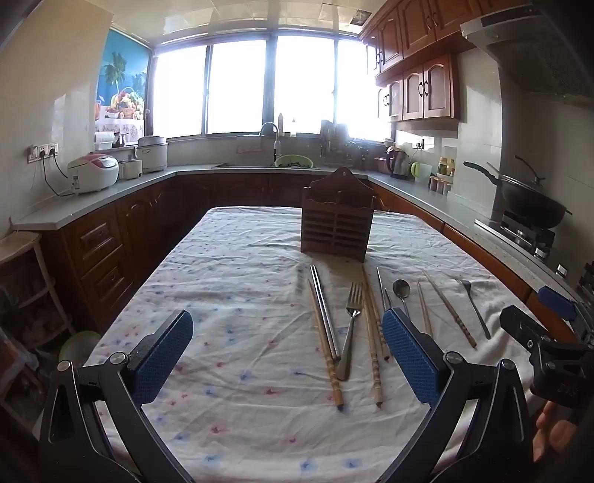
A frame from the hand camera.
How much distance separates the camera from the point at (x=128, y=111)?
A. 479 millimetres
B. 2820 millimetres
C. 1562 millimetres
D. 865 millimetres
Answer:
C. 1562 millimetres
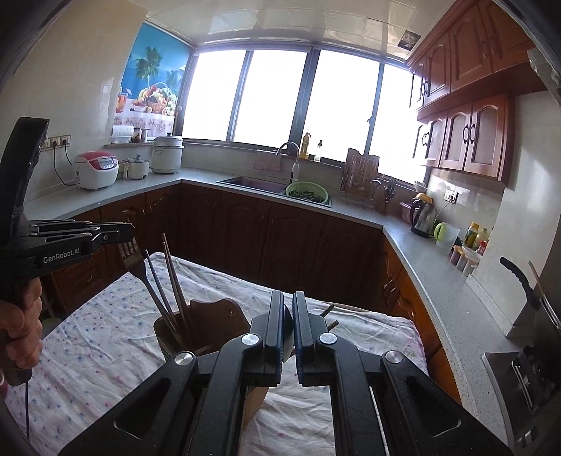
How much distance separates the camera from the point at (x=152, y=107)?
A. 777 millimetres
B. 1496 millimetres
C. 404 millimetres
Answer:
B. 1496 millimetres
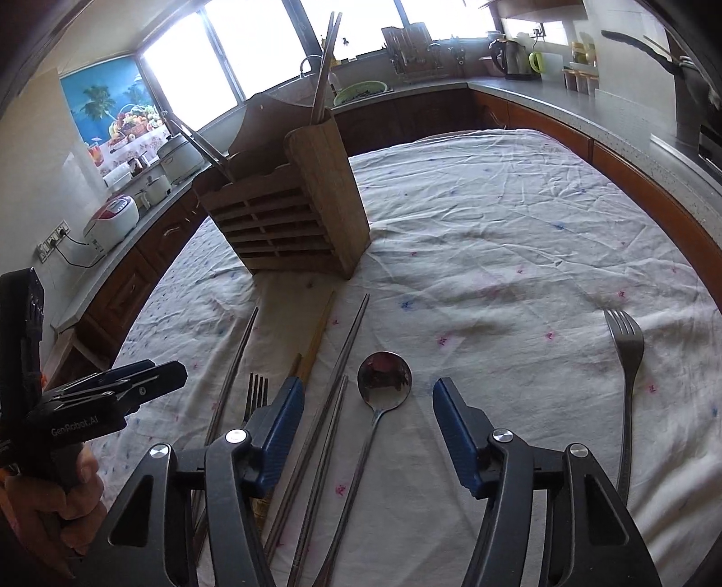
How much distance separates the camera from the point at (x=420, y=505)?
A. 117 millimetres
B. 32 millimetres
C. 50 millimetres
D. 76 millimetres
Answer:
A. 117 millimetres
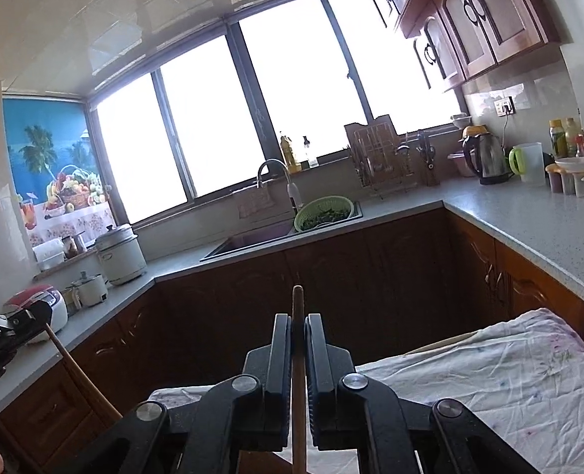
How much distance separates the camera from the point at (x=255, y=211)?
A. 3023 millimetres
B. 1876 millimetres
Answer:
B. 1876 millimetres
